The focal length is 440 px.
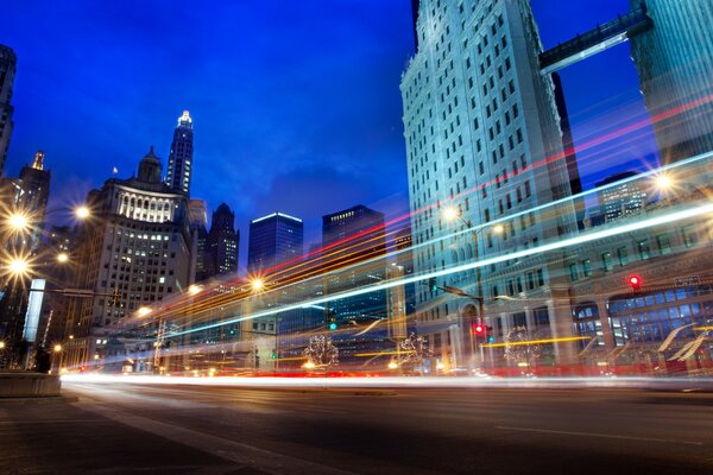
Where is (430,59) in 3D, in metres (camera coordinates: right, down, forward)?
(13.19, -31.54, 78.00)

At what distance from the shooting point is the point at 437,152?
235 feet

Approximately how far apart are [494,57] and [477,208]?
20757mm

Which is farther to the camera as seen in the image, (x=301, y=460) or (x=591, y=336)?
(x=591, y=336)

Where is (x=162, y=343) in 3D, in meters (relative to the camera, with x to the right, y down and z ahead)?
(-30.41, 16.64, 68.75)

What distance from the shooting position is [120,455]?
6.44 metres

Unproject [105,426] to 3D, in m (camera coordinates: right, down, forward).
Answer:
(-5.60, 4.23, 9.80)

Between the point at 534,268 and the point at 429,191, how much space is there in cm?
2882

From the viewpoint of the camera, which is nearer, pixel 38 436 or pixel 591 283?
pixel 38 436

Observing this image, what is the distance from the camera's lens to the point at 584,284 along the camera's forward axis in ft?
145

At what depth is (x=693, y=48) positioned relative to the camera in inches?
2224

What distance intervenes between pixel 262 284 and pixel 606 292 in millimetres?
32529

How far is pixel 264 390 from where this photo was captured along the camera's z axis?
28422mm

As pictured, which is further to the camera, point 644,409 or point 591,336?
point 591,336

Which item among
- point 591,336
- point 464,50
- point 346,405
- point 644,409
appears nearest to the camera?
point 644,409

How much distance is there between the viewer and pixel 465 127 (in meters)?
65.0

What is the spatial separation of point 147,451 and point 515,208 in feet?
166

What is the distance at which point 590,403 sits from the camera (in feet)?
45.6

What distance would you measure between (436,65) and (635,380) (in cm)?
6233

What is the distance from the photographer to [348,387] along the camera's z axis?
28.9 m

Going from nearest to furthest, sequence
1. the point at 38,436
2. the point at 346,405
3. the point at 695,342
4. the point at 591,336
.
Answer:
the point at 38,436 → the point at 346,405 → the point at 695,342 → the point at 591,336

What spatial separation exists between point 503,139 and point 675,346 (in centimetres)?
3011

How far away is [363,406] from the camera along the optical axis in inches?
576
